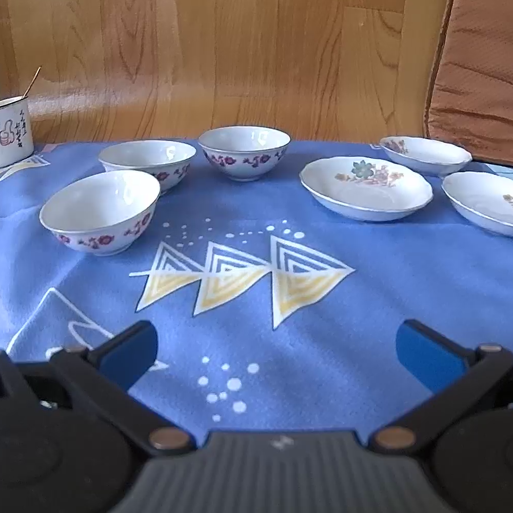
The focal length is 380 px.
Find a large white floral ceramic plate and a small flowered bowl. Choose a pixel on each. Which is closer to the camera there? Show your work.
Large white floral ceramic plate: at (362, 189), depth ~ 35.9 cm
Small flowered bowl: at (103, 212), depth ~ 27.8 cm
Comparison: 27.8 < 35.9
Closer: small flowered bowl
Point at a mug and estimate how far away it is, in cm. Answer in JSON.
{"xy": [3, 124], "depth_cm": 40.2}
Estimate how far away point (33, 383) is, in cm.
7.5
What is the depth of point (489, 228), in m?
0.290
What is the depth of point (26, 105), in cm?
43.7
